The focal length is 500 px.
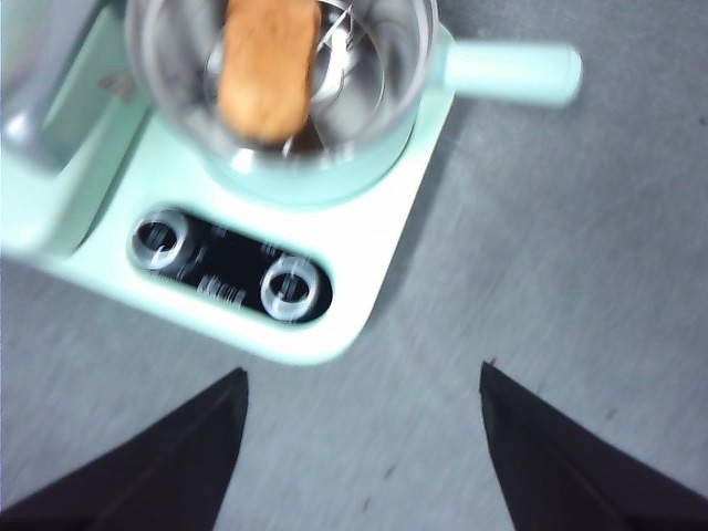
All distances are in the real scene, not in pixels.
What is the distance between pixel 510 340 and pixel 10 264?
14.73 inches

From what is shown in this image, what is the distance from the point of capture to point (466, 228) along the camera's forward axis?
0.383 m

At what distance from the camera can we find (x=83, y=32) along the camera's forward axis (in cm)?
26.5

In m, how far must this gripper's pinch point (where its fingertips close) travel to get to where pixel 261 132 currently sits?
0.170

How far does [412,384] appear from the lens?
1.196ft

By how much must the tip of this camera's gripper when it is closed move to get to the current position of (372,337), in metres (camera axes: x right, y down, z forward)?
(0.006, 0.025, 0.246)

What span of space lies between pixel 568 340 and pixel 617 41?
24.8 cm

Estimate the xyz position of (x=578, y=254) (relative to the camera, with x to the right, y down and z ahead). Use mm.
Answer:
(164, -7, 382)

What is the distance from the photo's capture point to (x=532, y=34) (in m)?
0.408

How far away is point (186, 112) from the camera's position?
0.249 metres

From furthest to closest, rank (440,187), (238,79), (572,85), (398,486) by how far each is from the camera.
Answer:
(440,187) > (398,486) > (572,85) > (238,79)

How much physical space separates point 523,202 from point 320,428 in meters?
0.229

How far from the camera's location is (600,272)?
1.247 feet

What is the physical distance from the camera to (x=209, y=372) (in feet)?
1.189

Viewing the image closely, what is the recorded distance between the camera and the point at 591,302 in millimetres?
377

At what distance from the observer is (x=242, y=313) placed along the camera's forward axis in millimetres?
314

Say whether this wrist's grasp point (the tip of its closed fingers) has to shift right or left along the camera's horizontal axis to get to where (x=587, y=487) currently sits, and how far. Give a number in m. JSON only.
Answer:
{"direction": "right", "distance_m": 0.032}

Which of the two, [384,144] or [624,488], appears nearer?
[624,488]

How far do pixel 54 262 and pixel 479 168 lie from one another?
30.4cm

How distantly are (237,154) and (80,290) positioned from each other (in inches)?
8.17

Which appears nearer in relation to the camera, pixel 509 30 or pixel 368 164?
pixel 368 164

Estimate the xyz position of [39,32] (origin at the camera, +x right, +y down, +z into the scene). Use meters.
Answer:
(-0.170, -0.121, 0.261)

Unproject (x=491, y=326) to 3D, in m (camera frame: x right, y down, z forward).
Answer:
(0.096, 0.047, 0.372)

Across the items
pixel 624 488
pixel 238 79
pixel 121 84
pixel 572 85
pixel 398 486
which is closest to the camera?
pixel 624 488

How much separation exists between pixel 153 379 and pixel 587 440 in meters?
0.338

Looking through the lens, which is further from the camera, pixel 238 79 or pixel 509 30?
pixel 509 30

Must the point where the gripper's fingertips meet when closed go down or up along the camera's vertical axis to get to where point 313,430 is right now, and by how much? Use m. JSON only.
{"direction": "down", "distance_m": 0.090}
